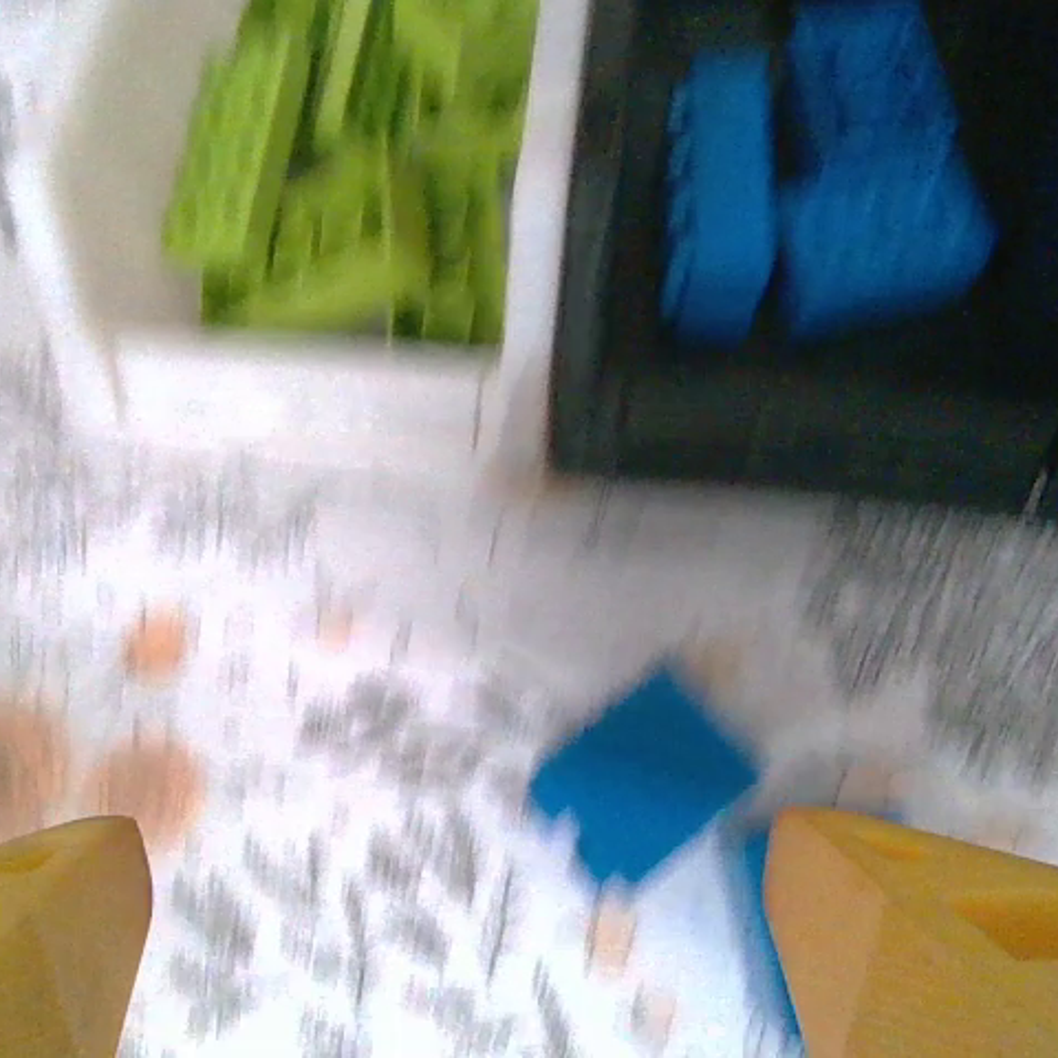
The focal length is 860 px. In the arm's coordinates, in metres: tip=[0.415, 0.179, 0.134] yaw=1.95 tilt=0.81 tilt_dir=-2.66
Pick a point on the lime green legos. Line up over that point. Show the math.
Lime green legos: pixel (333, 177)
Where the gripper would land: (514, 855)
Gap right in the picture ≈ -0.037 m
Gap up in the picture ≈ 0.167 m
Picture right, in the arm's axes = (cos(yaw), sin(yaw)) = (cos(1.95), sin(1.95)) = (-0.370, 0.929)
Picture up, in the arm's axes = (-sin(yaw), cos(yaw)) = (-0.929, -0.370)
Move = gap right · picture right + gap up · picture up = -0.037 · (-0.370, 0.929) + 0.167 · (-0.929, -0.370) = (-0.141, -0.096) m
Target = tip + move = (0.415, 0.179) + (-0.141, -0.096) = (0.274, 0.083) m
Distance to move = √((-0.141)² + (-0.096)²) = 0.171 m
Lined up before moving (within 0.02 m)? 0.171 ≥ 0.02, so no
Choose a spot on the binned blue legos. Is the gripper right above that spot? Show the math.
Binned blue legos: pixel (818, 188)
Where the gripper would land: (514, 855)
Gap right in the picture ≈ 0.089 m
Gap up in the picture ≈ 0.161 m
Picture right, in the arm's axes = (cos(yaw), sin(yaw)) = (cos(1.95), sin(1.95)) = (-0.370, 0.929)
Picture up, in the arm's axes = (-sin(yaw), cos(yaw)) = (-0.929, -0.370)
Move = gap right · picture right + gap up · picture up = 0.089 · (-0.370, 0.929) + 0.161 · (-0.929, -0.370) = (-0.182, 0.023) m
Target = tip + move = (0.415, 0.179) + (-0.182, 0.023) = (0.233, 0.202) m
Distance to move = √((-0.182)² + 0.023²) = 0.183 m
Lined up (within 0.02 m)? 0.183 ≥ 0.02, so no
